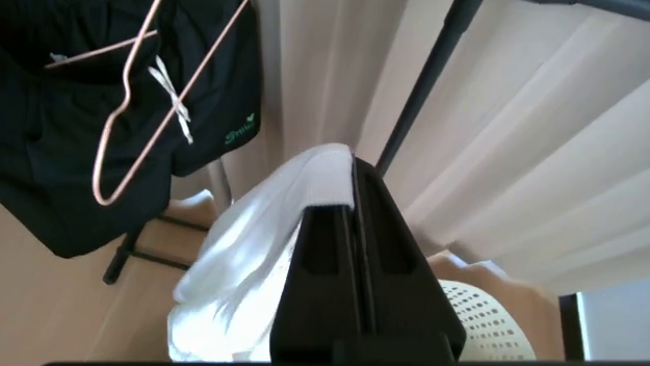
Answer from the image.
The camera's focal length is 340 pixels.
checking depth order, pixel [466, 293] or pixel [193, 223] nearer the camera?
Pixel [466, 293]

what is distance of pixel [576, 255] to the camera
Around 110.3 cm

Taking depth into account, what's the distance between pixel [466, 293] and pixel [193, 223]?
Around 106.7 cm

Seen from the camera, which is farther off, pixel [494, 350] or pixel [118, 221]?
Pixel [494, 350]

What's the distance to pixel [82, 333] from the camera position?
Around 114.4 cm

